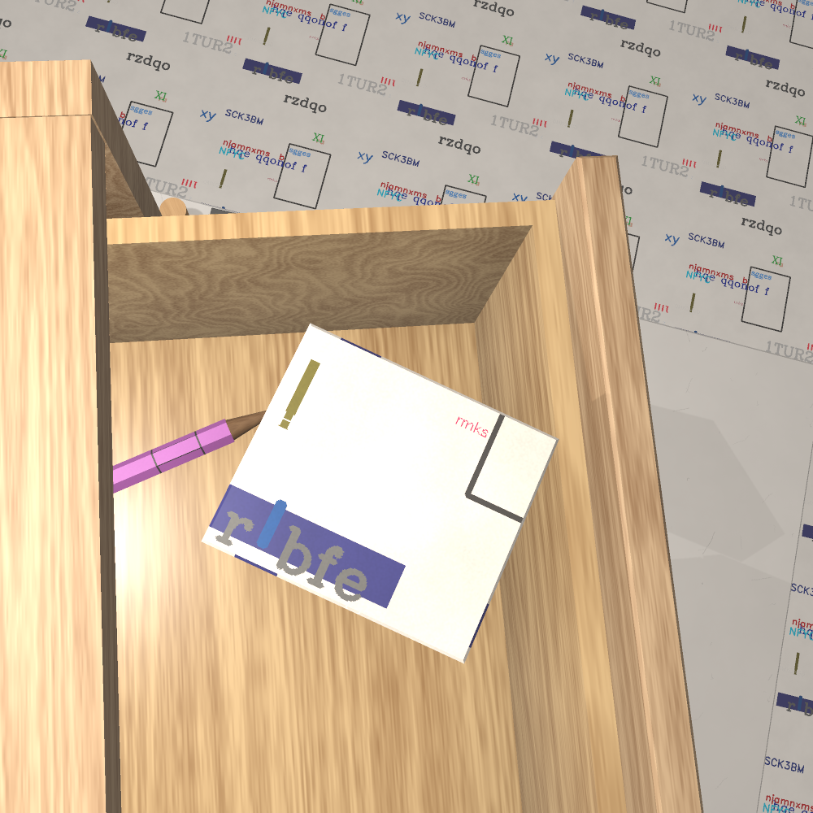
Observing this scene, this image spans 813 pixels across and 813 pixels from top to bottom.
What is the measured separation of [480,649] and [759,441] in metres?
0.636

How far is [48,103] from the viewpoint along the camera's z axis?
225mm

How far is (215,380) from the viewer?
1.223 ft

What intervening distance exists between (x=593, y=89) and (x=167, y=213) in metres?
1.329

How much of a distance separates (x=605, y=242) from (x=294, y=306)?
13.4 centimetres

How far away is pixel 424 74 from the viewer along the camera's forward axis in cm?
189.7

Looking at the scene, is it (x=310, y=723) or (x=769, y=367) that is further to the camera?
(x=769, y=367)

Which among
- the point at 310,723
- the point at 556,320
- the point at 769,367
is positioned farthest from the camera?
the point at 769,367

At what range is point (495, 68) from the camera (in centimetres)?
191.4

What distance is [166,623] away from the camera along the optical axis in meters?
0.354

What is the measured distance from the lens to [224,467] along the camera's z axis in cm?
36.7

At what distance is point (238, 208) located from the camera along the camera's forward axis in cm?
180.7

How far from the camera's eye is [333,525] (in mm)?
241

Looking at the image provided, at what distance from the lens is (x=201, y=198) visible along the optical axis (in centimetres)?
180.4

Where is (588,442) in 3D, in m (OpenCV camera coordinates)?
(0.053, 0.011, 0.263)

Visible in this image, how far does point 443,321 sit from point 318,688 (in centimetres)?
15.8

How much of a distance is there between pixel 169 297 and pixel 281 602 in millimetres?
128

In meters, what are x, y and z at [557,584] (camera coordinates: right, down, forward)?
(0.046, 0.055, 0.277)

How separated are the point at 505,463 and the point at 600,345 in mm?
41

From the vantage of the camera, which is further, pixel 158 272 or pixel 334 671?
pixel 334 671

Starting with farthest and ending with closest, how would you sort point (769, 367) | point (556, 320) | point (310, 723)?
point (769, 367) → point (310, 723) → point (556, 320)

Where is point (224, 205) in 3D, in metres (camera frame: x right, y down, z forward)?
(-0.365, -0.404, 1.806)

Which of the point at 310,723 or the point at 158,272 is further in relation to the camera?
the point at 310,723
